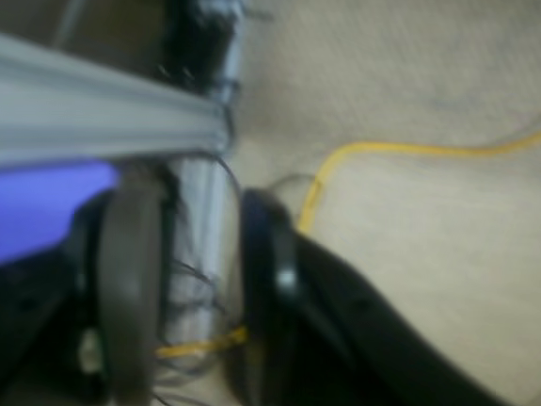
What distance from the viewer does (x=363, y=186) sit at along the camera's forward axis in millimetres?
846

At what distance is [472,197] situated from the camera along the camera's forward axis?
839 mm

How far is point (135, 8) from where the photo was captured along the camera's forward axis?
0.840 metres

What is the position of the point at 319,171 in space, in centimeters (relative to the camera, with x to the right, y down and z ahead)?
(7.3, -4.7, 84.8)

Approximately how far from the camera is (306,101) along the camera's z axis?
0.836m

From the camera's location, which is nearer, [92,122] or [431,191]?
[92,122]

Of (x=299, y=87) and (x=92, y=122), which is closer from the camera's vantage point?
(x=92, y=122)

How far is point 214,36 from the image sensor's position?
0.740 meters

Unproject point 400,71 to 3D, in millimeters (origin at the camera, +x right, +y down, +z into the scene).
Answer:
(187, -192, 824)

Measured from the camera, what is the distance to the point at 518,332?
33.72 inches

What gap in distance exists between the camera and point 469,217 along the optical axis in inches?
33.17

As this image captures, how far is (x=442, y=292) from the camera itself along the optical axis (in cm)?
85.7

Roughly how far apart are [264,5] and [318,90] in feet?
0.501

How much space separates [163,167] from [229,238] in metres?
0.157

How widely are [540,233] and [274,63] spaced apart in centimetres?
47.7

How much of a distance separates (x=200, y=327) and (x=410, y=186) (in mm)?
405
